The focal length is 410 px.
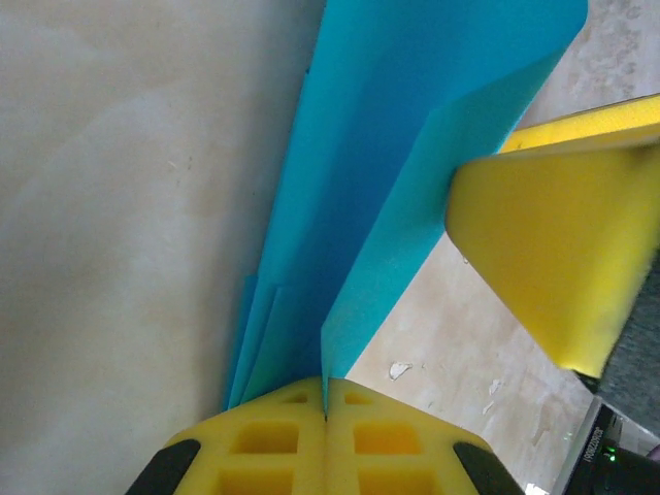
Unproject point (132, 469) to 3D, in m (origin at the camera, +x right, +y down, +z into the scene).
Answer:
(-0.032, 0.037, 0.068)

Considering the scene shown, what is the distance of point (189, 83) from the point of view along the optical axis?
67 millimetres

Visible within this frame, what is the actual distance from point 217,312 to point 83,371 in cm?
2.4

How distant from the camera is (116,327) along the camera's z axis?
0.209ft

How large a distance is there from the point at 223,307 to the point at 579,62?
235 mm

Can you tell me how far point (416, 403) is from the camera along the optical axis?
0.133 m

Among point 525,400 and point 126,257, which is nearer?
point 126,257

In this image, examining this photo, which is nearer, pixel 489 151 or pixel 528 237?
pixel 528 237

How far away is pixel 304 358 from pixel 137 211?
0.148 ft

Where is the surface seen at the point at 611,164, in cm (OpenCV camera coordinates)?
(3.6, -1.1, 5.0)

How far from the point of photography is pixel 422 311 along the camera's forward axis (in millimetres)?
129

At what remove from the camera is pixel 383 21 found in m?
0.081

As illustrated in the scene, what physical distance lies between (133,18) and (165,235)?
3.3cm

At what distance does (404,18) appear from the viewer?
8.2 cm

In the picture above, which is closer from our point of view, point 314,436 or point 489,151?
point 314,436

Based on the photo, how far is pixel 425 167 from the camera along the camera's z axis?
0.085 meters

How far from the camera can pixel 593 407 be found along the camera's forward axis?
0.361 m

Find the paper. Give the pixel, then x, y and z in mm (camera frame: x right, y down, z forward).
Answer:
(392,155), at (14, -20, 84)
